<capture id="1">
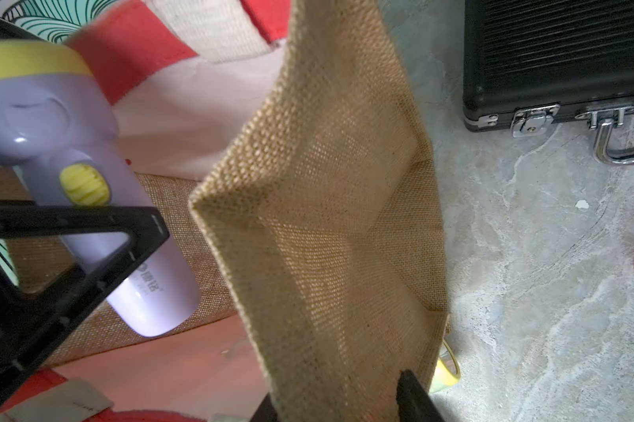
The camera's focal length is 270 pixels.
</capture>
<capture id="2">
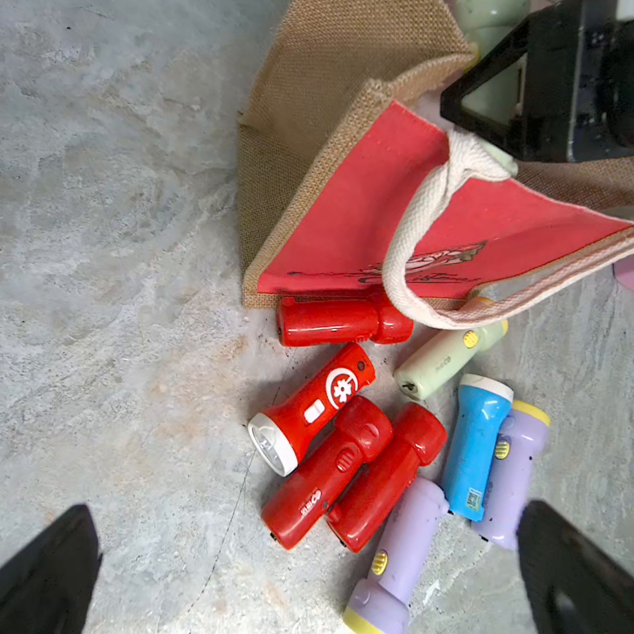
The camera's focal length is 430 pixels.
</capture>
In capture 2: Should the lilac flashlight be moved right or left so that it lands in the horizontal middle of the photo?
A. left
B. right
A. left
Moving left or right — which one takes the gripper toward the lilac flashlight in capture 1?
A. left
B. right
A. left
